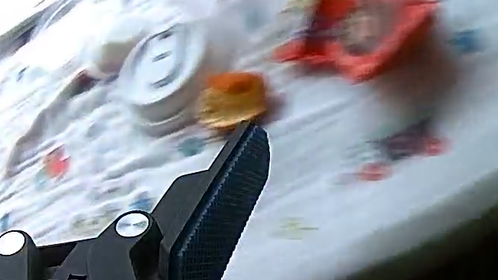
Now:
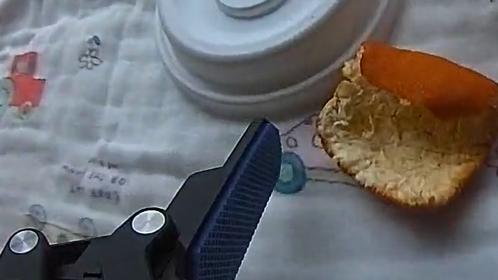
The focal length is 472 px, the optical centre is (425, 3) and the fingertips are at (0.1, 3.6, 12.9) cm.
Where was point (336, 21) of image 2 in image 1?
[200, 73]
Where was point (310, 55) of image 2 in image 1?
[192, 90]
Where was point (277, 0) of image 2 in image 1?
[174, 72]
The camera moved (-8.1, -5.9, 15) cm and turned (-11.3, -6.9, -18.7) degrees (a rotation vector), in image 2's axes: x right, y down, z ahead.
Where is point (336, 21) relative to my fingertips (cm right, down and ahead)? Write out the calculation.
In image 1: (200, 73)
Lens distortion: large, but it mostly cancels out here
Without the rotation = (200, 73) rotated by (11.3, 6.9, 18.7) degrees = (269, -84)
Shift in y = -84 − 21 = -105 px
Pixels from centre = -84 − 3 = -87 px
Depth = (focal length × move down − pixels from centre × move ahead) / shift = (472 × (-5.9) − (-87) × 15) / (-105) = (-2784.8 − (-1305)) / (-105) = -1479.8 / (-105) = 14.1 cm
Right of the camera = (x − centre x) × depth / focal length = (336 − 425) × 14.1 / 472 = -2.7 cm
Down from the camera = (y − centre y) × depth / focal length = (21 − 3) × 14.1 / 472 = 0.5 cm
From the fingertips = (right, down, depth) − fingertips = (-2.7, 0.5, 14.1) − (0.1, 3.6, 12.9) = (-2.8, -3.1, 1.2) cm
Would closing now pinch that exact spot? no
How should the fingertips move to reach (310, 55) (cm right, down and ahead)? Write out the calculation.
In image 1: (192, 90)
Lens distortion: large, but it mostly cancels out here
Without the rotation = (192, 90) rotated by (11.3, 6.9, 18.7) degrees = (259, -70)
Shift in y = -70 − 55 = -125 px
Pixels from centre = -70 − 3 = -73 px
Depth = (focal length × move down − pixels from centre × move ahead) / shift = (472 × (-5.9) − (-73) × 15) / (-125) = (-2784.8 − (-1095)) / (-125) = -1689.8 / (-125) = 13.5 cm
Right of the camera = (x − centre x) × depth / focal length = (310 − 425) × 13.5 / 472 = -3.3 cm
Down from the camera = (y − centre y) × depth / focal length = (55 − 3) × 13.5 / 472 = 1.5 cm
From the fingertips = (right, down, depth) − fingertips = (-3.3, 1.5, 13.5) − (0.1, 3.6, 12.9) = (-3.4, -2.1, 0.6) cm
Would closing now pinch that exact spot? no
